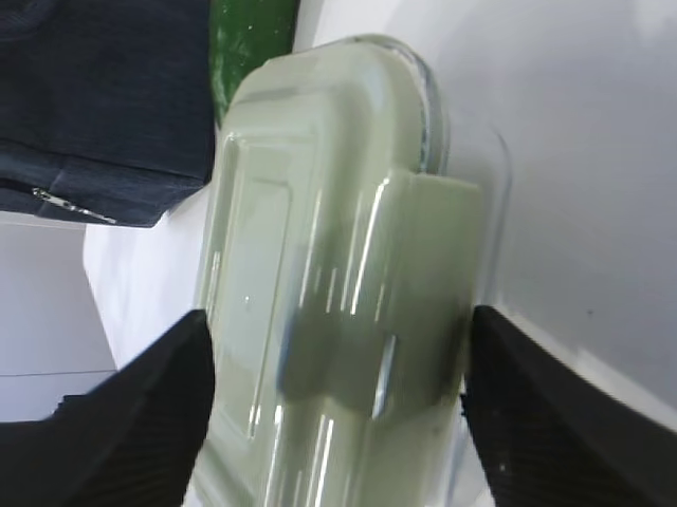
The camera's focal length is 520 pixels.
left/right shift for the bag at pixel (107,113):
139 millimetres to the left
tool tip to the bag at pixel (107,113) along axis:
235 millimetres
